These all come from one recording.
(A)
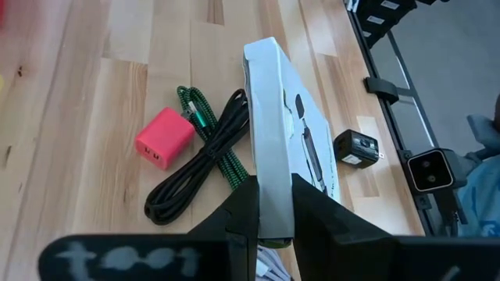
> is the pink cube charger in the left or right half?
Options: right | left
left
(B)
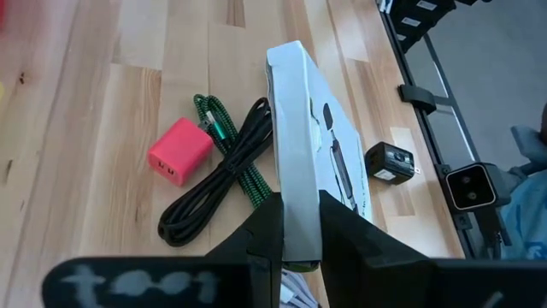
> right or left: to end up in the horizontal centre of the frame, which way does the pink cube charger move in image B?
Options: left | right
right
